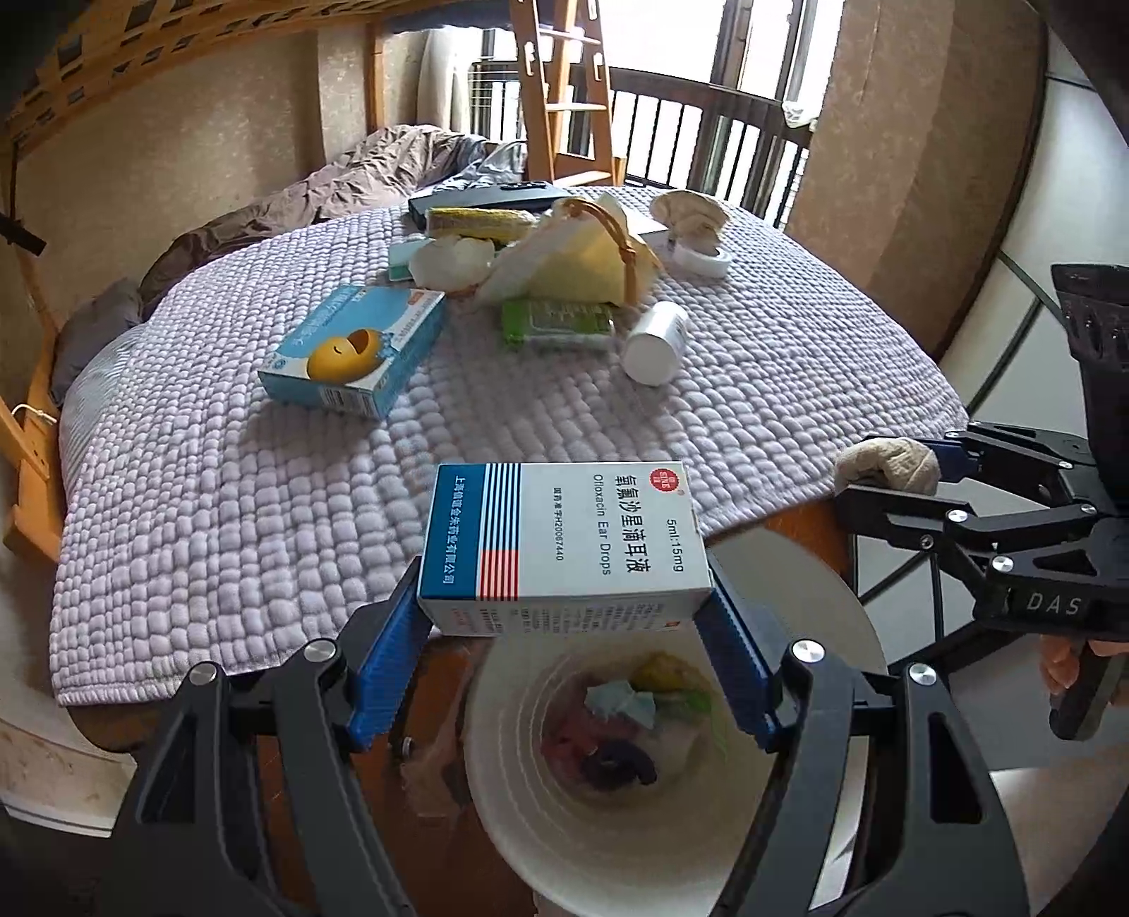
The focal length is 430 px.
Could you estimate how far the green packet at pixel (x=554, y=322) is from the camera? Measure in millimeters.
The camera is 226 mm from the green packet at pixel (x=554, y=322).
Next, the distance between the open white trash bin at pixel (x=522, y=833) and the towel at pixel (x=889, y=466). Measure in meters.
Around 0.253 m.
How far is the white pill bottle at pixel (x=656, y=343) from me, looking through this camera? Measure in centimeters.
It's 20.3 cm away.
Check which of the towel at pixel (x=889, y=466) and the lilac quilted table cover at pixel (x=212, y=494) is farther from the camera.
The more distant is the lilac quilted table cover.
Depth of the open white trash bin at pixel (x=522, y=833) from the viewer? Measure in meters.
Roughly 0.174 m.
